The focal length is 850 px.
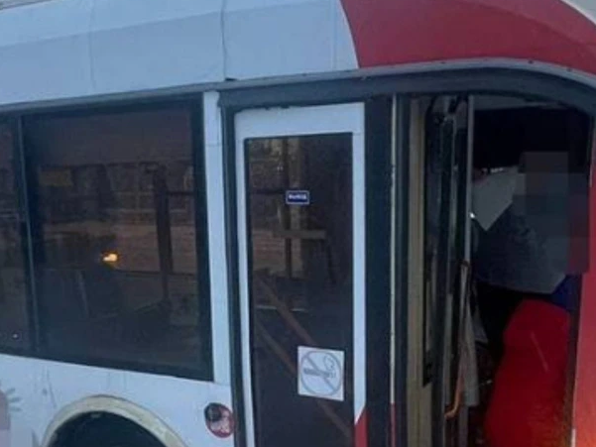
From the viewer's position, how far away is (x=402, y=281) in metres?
3.29

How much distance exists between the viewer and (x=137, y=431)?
413cm

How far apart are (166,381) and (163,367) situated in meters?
0.07

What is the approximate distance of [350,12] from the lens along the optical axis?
3.39 m

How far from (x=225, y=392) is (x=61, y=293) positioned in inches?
43.6

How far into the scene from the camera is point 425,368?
342 cm

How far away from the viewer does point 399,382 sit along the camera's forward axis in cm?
331

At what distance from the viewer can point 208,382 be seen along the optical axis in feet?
12.5

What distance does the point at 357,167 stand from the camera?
3367 mm

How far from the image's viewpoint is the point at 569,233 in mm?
3199

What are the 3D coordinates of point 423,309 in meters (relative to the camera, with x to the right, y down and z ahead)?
(0.50, 0.35, 3.39)

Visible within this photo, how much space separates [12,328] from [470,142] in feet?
8.52

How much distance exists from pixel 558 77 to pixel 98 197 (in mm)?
2161

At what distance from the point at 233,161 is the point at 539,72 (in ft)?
4.21

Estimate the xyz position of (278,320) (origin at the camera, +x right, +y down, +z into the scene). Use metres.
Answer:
(-0.09, 0.42, 3.58)

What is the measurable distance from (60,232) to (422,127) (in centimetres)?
193

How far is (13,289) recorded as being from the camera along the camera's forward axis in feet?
14.7

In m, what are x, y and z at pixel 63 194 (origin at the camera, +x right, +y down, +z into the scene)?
(-1.15, -0.13, 4.22)
